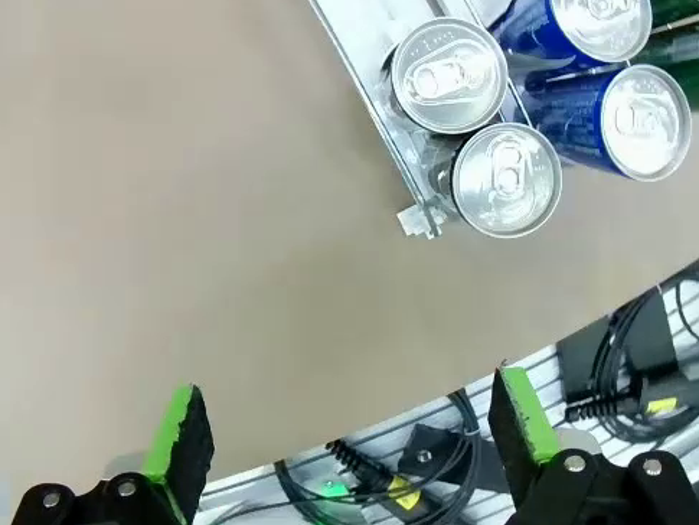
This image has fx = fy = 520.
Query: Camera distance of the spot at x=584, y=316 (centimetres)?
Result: That's 37.5 centimetres.
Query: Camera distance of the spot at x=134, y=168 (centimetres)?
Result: That's 35.1 centimetres.
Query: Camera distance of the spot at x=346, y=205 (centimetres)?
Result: That's 35.7 centimetres.
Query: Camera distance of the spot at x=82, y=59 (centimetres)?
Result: That's 33.1 centimetres.
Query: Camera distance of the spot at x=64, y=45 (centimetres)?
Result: That's 32.8 centimetres.
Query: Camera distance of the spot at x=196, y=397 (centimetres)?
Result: That's 13.7 centimetres.
